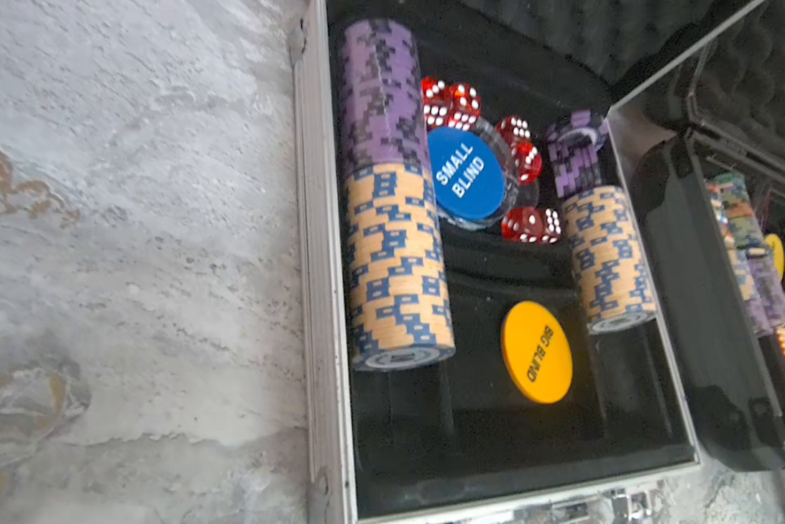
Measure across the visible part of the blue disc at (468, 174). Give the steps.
Actual span ≈ 4.4 cm
Opposite edges: (463, 131), (474, 219)
Apparent span = √((474 - 463)² + (219 - 131)²) = 89 px
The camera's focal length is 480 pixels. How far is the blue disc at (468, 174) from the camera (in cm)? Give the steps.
Depth = focal length · actual span / apparent span = 480 · 4.4 / 89 = 23.7 cm
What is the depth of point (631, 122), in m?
0.399
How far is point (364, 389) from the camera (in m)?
0.185
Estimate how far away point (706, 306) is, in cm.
30.6
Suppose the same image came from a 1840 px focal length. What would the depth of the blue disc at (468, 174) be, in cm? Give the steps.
Depth = focal length · actual span / apparent span = 1840 · 4.4 / 89 = 91.0 cm
